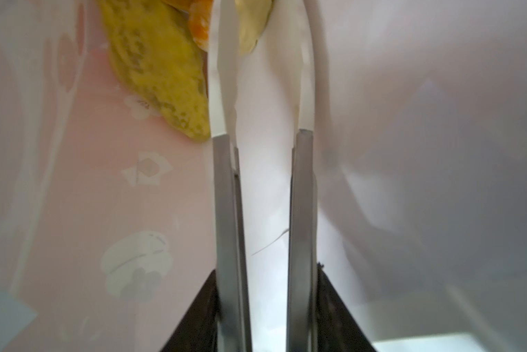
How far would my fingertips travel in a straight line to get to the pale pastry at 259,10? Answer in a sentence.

The fingertips are 0.15 metres from the pale pastry at 259,10.

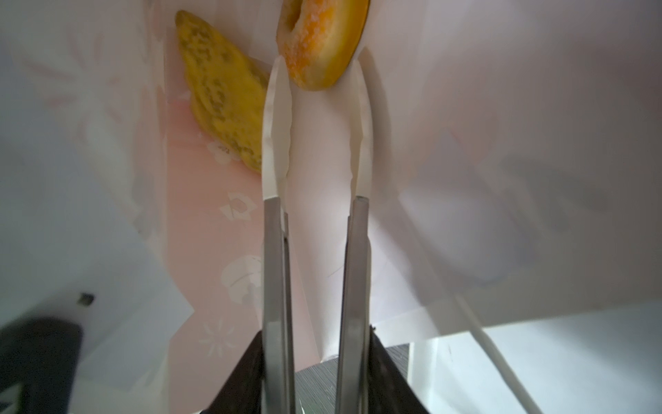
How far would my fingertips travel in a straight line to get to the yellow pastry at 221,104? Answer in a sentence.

The fingertips are 0.17 metres from the yellow pastry at 221,104.

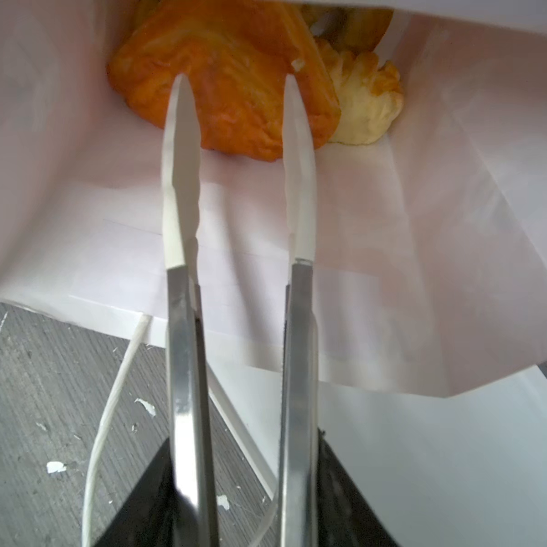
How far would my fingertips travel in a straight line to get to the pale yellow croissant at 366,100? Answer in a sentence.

The fingertips are 0.21 metres from the pale yellow croissant at 366,100.

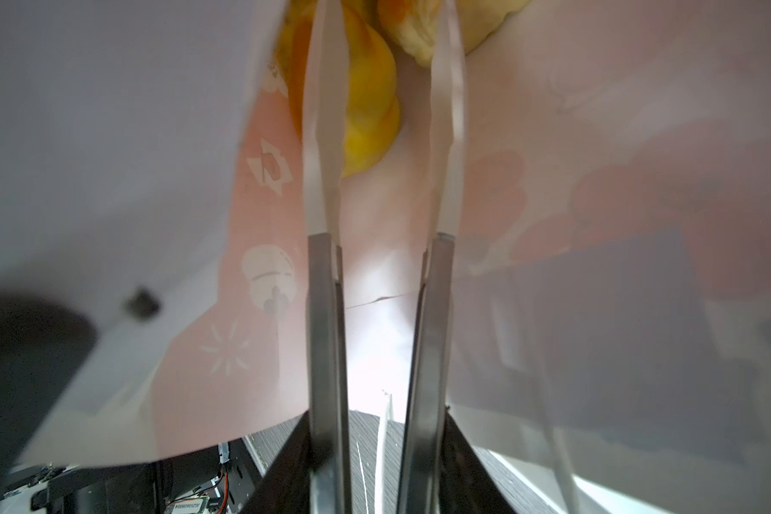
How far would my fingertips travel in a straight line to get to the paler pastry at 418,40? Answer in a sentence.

The fingertips are 0.16 metres from the paler pastry at 418,40.

